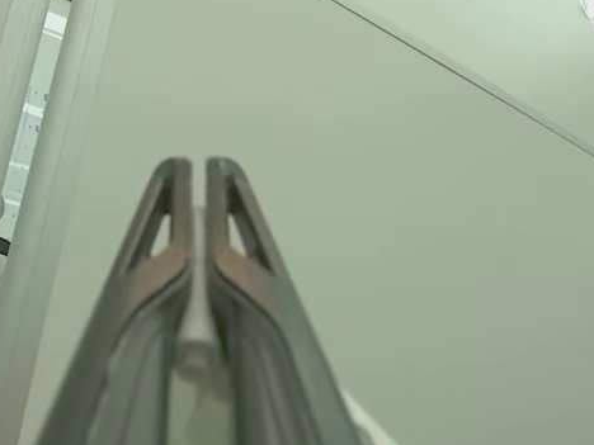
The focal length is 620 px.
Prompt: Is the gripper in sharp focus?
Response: No, the gripper looks blurry.

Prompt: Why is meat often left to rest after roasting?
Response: Resting helps the meat keep more of its juices when it is cut.

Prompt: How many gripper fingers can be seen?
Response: Two gripper fingers can be seen.

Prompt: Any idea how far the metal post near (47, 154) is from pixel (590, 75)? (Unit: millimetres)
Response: 1020 millimetres.

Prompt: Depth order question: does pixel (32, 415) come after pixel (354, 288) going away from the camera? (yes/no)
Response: No.

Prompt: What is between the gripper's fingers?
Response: A thin, pale grey rod-like object is between them, but it's too blurry to say what it is.

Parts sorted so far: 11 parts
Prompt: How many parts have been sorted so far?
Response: 11 parts

